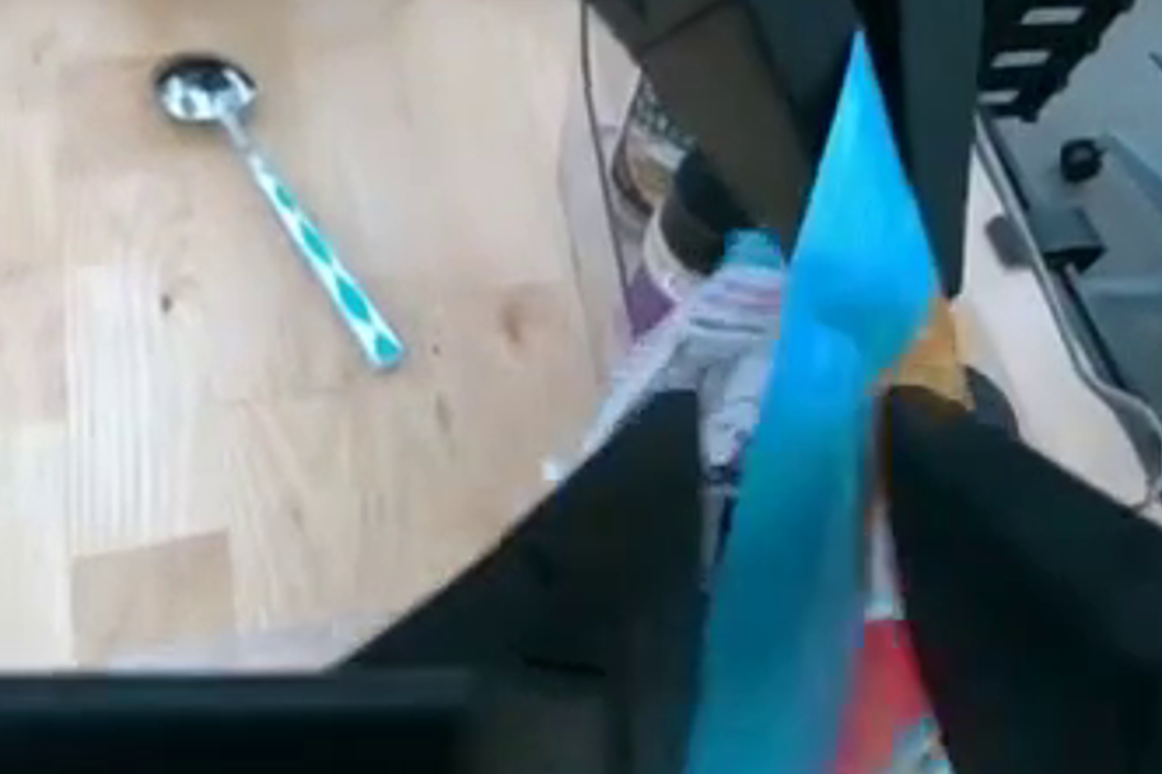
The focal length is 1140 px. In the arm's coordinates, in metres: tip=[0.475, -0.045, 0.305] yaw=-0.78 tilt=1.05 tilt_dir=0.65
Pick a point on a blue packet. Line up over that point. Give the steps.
Blue packet: pixel (817, 337)
Spot straight below the gripper: (782, 423)
Gap right in the picture ~ 0.001 m
Gap up in the picture ~ 0.004 m
Picture right, in the arm's axes = (cos(yaw), sin(yaw)) = (cos(-0.78), sin(-0.78)) = (0.711, -0.703)
Picture up, in the arm's axes = (-sin(yaw), cos(yaw)) = (0.703, 0.711)
Move = gap right * picture right + gap up * picture up = 0.001 * (0.711, -0.703) + 0.004 * (0.703, 0.711) = (0.004, 0.002) m
Target = tip + move = (0.475, -0.045) + (0.004, 0.002) = (0.479, -0.043) m
Length of the move = sqrt(0.004**2 + 0.002**2) = 0.004 m
Already lined up (within 0.02 m)? 0.004 < 0.02, so yes
